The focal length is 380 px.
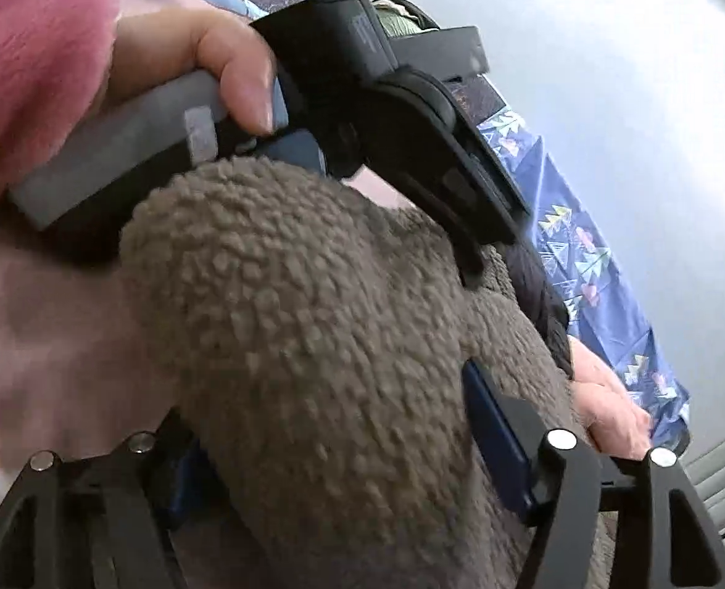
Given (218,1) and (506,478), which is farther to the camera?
(218,1)

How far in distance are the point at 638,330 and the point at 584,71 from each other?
1.047m

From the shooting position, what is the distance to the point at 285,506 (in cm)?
7.3

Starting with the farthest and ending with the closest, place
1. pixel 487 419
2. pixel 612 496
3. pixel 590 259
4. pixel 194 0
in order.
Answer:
pixel 590 259, pixel 194 0, pixel 487 419, pixel 612 496

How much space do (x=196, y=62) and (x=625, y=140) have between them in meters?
1.604

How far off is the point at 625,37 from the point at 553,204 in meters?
0.938

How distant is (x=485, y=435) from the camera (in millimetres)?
89

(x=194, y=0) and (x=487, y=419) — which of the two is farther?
(x=194, y=0)

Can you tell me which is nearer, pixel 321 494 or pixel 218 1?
pixel 321 494

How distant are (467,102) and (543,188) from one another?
16.15 inches

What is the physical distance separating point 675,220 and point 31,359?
66.57 inches

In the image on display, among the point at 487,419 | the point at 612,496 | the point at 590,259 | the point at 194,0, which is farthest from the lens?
the point at 590,259

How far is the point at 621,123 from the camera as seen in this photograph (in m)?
1.140

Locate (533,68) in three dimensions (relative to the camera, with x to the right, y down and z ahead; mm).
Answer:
(724, -923, 1263)

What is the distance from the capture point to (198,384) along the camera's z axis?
0.074 metres

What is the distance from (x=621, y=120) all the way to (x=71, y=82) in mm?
1667

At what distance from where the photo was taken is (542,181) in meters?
1.154

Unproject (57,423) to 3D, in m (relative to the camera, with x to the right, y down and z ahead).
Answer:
(-0.080, 0.036, 0.072)

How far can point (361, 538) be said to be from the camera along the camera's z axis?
0.071m

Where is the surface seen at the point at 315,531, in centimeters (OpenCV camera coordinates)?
(-1.0, 5.2, 7.1)

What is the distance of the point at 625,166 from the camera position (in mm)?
1154

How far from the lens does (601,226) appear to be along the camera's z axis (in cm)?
120.9

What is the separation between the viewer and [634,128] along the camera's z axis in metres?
1.119
